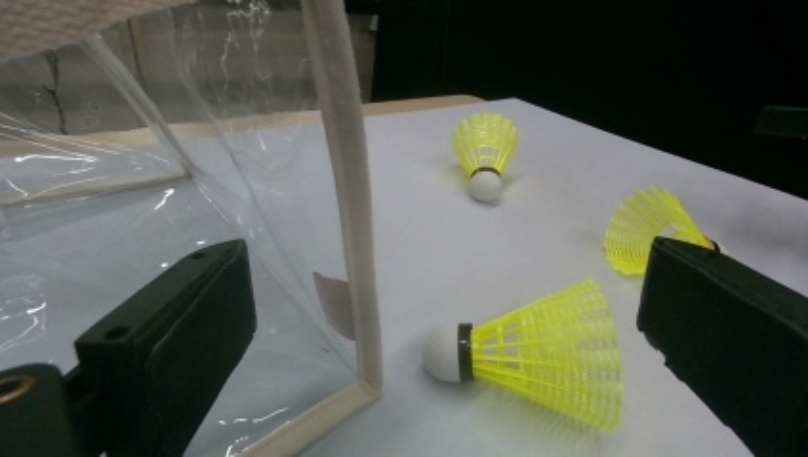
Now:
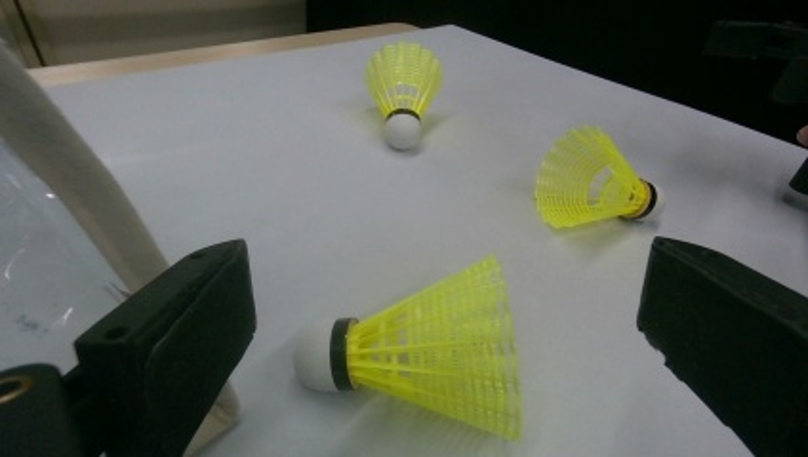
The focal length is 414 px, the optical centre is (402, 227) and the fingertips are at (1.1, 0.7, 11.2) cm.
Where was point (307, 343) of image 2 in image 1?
[437, 338]
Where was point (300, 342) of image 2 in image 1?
[429, 338]
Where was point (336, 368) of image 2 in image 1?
[462, 359]
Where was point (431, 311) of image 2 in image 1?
[543, 316]
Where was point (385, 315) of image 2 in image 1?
[500, 320]
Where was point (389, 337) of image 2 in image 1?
[507, 336]
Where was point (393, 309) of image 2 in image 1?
[507, 316]
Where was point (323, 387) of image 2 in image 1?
[447, 376]
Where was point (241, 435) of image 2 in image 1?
[382, 407]
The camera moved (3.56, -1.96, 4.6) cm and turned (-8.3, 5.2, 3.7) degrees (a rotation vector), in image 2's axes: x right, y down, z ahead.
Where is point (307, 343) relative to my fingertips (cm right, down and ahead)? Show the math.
In image 1: (437, 338)
Lens distortion: small
Without the rotation = (437, 338) rotated by (8.3, -5.2, -3.7) degrees = (404, 274)
Parallax in x = 404 − 307 = 97 px
Pixels from centre = 404 − 402 = 2 px
Depth = (focal length × move right − pixels from centre × move ahead) / parallax = (414 × 3.56 − 2 × 4.6) / 97 = (1473.84 − 9.2) / 97 = 1464.64 / 97 = 15.1 cm
Right of the camera = (x − centre x) × depth / focal length = (307 − 402) × 15.1 / 414 = -3.5 cm
Down from the camera = (y − centre y) × depth / focal length = (343 − 227) × 15.1 / 414 = 4.2 cm
Offset = (right, down, depth) − fingertips = (-3.5, 4.2, 15.1) − (1.1, 0.7, 11.2) = (-4.6, 3.5, 3.9) cm
Between the fingers? no
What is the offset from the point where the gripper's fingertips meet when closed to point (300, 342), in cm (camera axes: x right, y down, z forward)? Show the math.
In image 1: (429, 338)
Lens distortion: small
Without the rotation = (429, 338) rotated by (8.3, -5.2, -3.7) degrees = (396, 275)
Parallax in x = 396 − 300 = 96 px
Pixels from centre = 396 − 402 = -6 px
Depth = (focal length × move right − pixels from centre × move ahead) / parallax = (414 × 3.56 − (-6) × 4.6) / 96 = (1473.84 − (-27.6)) / 96 = 1501.44 / 96 = 15.6 cm
Right of the camera = (x − centre x) × depth / focal length = (300 − 402) × 15.6 / 414 = -3.8 cm
Down from the camera = (y − centre y) × depth / focal length = (342 − 227) × 15.6 / 414 = 4.3 cm
Offset = (right, down, depth) − fingertips = (-3.8, 4.3, 15.6) − (1.1, 0.7, 11.2) = (-4.9, 3.6, 4.4) cm
Between the fingers? no
